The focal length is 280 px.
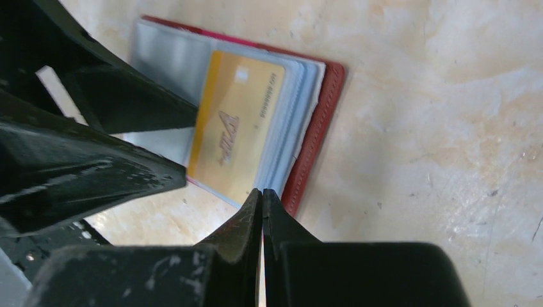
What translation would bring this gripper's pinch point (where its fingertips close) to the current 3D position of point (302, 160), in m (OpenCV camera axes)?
(0.022, -0.018, 0.012)

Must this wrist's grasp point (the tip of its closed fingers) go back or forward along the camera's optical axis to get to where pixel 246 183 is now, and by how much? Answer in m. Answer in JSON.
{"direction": "forward", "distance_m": 0.020}

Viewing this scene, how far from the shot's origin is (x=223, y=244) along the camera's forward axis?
0.075 meters

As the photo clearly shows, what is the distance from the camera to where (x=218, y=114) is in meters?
0.173

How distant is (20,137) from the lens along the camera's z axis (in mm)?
113

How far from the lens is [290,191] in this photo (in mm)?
167

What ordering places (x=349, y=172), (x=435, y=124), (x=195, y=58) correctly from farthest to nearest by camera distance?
1. (x=195, y=58)
2. (x=349, y=172)
3. (x=435, y=124)

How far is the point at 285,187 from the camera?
0.167m

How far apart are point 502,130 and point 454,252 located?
0.062 m

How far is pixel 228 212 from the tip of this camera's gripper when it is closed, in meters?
0.056

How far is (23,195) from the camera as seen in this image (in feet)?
0.415

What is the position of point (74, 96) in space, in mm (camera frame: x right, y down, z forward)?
(-126, -38, 175)

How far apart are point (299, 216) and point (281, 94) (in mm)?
74

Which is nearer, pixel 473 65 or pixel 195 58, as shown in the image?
pixel 473 65

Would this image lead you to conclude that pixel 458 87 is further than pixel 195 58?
No

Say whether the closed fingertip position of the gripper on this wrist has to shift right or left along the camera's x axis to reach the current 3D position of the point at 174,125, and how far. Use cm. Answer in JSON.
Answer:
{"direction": "left", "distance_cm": 6.2}

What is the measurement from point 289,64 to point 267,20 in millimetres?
39

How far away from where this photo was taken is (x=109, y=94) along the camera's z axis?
17.3 cm

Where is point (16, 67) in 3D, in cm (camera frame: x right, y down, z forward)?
(-13.3, -4.6, 14.3)

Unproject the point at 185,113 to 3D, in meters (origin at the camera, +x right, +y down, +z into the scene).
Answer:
(-0.057, -0.028, 0.184)

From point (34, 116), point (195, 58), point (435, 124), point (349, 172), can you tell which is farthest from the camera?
point (195, 58)

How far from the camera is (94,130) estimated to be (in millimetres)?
123

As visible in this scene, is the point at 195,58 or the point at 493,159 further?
the point at 195,58

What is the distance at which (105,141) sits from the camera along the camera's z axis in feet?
0.403

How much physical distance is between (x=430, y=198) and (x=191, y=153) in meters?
0.145

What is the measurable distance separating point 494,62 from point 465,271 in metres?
0.100

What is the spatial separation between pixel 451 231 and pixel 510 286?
3.3 centimetres
